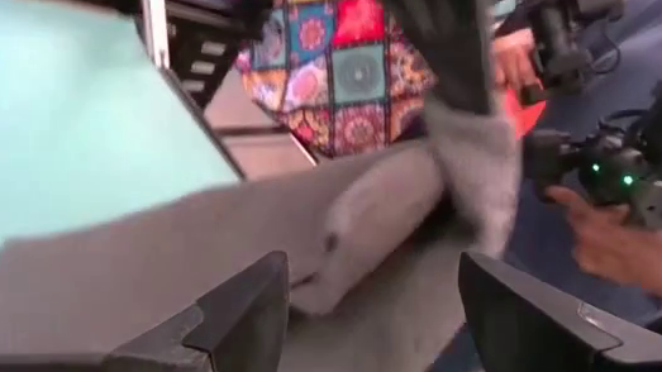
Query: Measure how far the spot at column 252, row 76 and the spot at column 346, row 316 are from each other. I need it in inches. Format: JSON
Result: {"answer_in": 115.3}
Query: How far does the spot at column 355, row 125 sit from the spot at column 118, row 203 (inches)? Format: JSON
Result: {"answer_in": 87.2}
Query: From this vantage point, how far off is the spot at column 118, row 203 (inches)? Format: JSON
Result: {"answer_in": 14.3}
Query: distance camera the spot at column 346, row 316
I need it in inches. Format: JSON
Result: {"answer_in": 6.8}
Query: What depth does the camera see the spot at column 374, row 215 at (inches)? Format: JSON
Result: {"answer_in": 6.2}
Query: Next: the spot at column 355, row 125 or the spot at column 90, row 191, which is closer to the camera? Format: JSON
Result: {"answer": "spot at column 90, row 191"}
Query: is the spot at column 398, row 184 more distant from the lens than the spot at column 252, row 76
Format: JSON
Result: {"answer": false}
